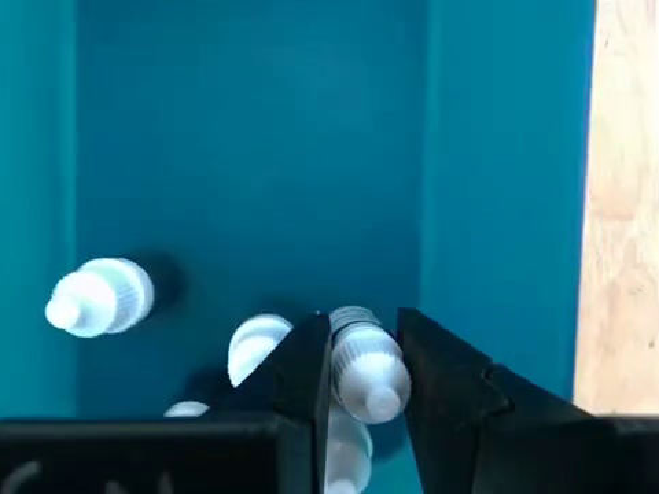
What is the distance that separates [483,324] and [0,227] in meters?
0.148

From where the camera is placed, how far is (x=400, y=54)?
13.4cm

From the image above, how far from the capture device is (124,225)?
13.1cm

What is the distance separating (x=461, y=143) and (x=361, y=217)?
3.8 centimetres

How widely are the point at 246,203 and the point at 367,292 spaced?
0.045 meters

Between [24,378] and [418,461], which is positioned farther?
[24,378]

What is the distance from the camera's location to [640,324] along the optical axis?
14.4 cm

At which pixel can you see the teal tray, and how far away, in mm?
(249, 137), 132 mm

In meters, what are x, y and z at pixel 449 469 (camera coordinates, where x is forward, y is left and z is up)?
(0.071, -0.019, -0.036)

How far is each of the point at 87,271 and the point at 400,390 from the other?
0.081 meters

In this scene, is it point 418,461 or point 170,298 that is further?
point 170,298

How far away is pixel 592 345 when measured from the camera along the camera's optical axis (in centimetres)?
14.4

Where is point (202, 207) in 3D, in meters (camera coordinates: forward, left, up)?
(0.132, 0.038, 0.012)

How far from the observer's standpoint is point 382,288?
0.136 m

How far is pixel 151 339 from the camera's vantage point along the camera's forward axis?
0.132m

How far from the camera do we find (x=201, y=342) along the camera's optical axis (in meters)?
0.133

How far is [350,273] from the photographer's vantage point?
0.136 metres
